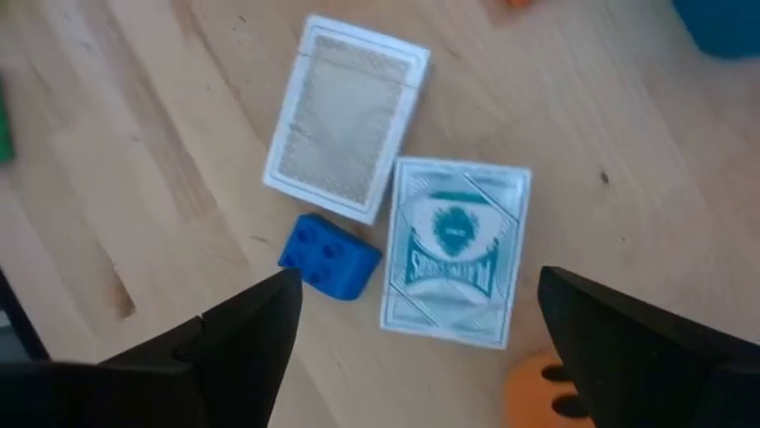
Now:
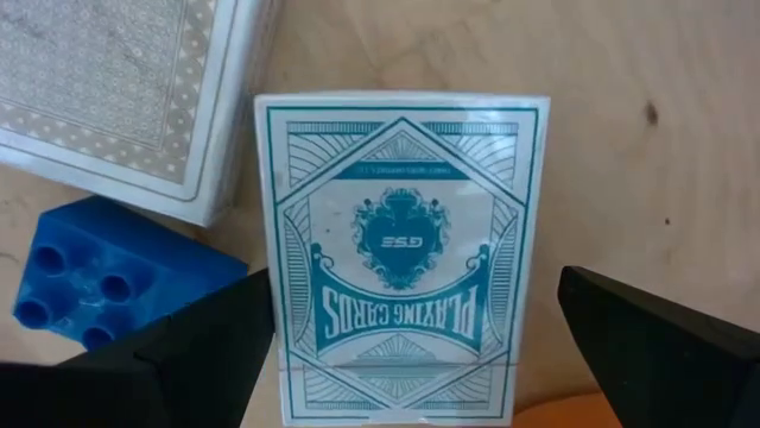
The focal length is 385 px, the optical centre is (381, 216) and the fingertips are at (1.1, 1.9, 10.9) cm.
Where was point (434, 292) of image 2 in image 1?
[468, 260]
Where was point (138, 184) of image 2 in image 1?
[345, 204]
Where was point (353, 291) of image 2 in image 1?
[427, 254]
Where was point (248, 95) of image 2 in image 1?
[396, 163]
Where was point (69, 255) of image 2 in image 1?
[310, 234]
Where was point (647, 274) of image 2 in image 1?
[612, 271]
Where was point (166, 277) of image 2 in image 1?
[348, 250]
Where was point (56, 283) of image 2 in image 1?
[302, 247]
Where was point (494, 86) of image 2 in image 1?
[515, 163]
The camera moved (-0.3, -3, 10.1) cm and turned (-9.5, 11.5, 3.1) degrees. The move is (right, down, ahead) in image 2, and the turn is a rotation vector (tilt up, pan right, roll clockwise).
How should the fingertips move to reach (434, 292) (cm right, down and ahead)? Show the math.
Match in image 1: (468, 260)
Lens distortion: small
Corrected for the turn = (468, 260) rotated by (9.5, -11.5, -3.1) degrees = (389, 193)
Shift in y = 193 − 292 = -99 px
Pixels from centre = 193 − 216 = -23 px
Depth = (focal length × move down − pixels from centre × move ahead) ÷ shift = (385 × (-3) − (-23) × 10.1) ÷ (-99) = (-1155 − (-232.3)) ÷ (-99) = -922.7 ÷ (-99) = 9.3 cm
Right of the camera = (x − centre x) × depth ÷ focal length = (434 − 381) × 9.3 ÷ 385 = 1.3 cm
Down from the camera = (y − centre y) × depth ÷ focal length = (292 − 216) × 9.3 ÷ 385 = 1.8 cm
From the fingertips = (right, down, depth) − fingertips = (1.3, 1.8, 9.3) − (1.1, 1.9, 10.9) = (0.2, -0.1, -1.6) cm
Would the fingertips close on that exact spot? yes
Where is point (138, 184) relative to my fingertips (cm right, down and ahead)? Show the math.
Match in image 1: (345, 204)
Lens distortion: small
Corrected for the turn = (345, 204) rotated by (9.5, -11.5, -3.1) degrees = (260, 141)
Shift in x = 260 − 138 = 122 px
Pixels from centre = 260 − 381 = -121 px
Depth = (focal length × move right − pixels from centre × move ahead) ÷ shift = (385 × (-0.3) − (-121) × 10.1) ÷ 122 = (-115.5 − (-1222.1)) ÷ 122 = 1106.6 ÷ 122 = 9.1 cm
Right of the camera = (x − centre x) × depth ÷ focal length = (138 − 381) × 9.1 ÷ 385 = -5.7 cm
Down from the camera = (y − centre y) × depth ÷ focal length = (184 − 216) × 9.1 ÷ 385 = -0.8 cm
From the fingertips = (right, down, depth) − fingertips = (-5.7, -0.8, 9.1) − (1.1, 1.9, 10.9) = (-6.8, -2.7, -1.8) cm
Would the fingertips close on that exact spot? no
